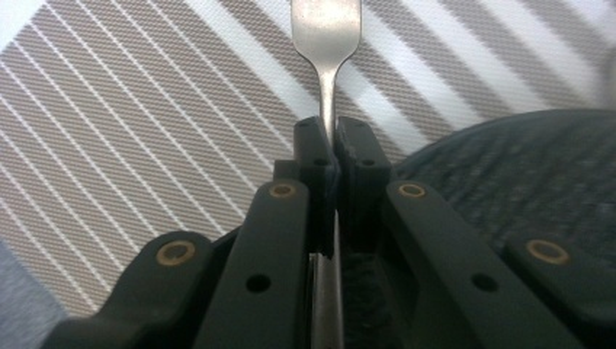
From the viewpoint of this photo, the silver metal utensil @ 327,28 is 12 centimeters away.
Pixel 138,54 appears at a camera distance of 15 centimeters.
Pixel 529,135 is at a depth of 11 centimeters.
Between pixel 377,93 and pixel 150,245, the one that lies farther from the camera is pixel 377,93.
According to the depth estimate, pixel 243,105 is 15 centimeters from the camera.
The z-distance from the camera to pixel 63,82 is 16 centimeters.
